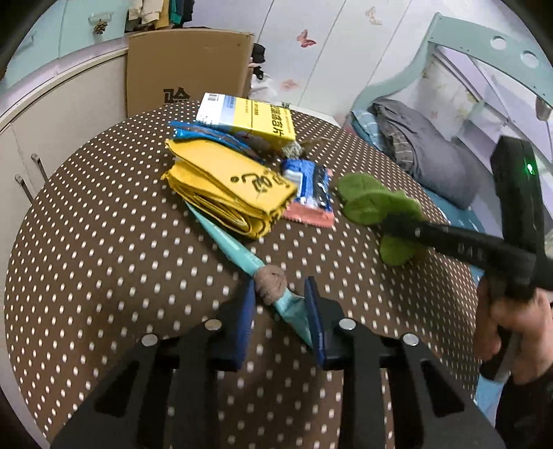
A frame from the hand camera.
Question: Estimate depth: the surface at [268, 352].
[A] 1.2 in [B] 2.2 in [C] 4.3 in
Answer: C

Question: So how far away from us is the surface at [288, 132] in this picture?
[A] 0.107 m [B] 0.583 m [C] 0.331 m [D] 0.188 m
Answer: D

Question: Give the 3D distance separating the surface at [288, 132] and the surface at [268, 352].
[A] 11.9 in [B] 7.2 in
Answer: B

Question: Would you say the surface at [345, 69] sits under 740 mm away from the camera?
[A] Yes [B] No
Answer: B

